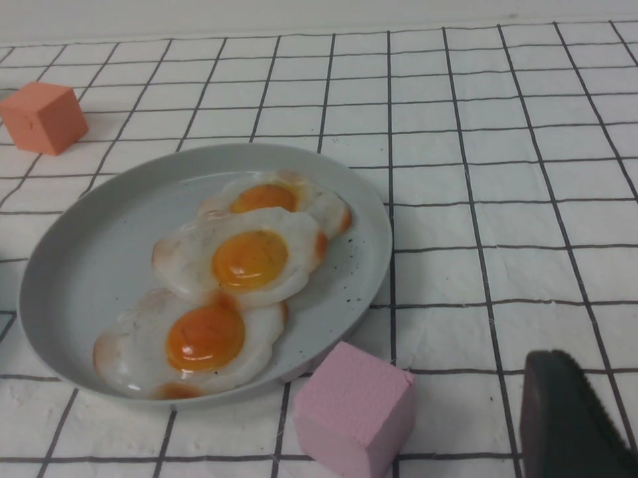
**Question:** Please report the distance between the lens and pixel column 217, row 301. Answer in a sentence.
**Answer:** The camera is 29.6 cm from pixel column 217, row 301.

**Question:** Please report the distance between the lens and pixel column 45, row 170. Answer in a sentence.
**Answer:** The camera is 41.8 cm from pixel column 45, row 170.

**Question:** Please report the distance between the lens and pixel column 527, row 81. Answer in a sentence.
**Answer:** The camera is 44.2 cm from pixel column 527, row 81.

**Question:** Please report the distance between the lens and pixel column 125, row 76. Answer in a sentence.
**Answer:** The camera is 51.1 cm from pixel column 125, row 76.

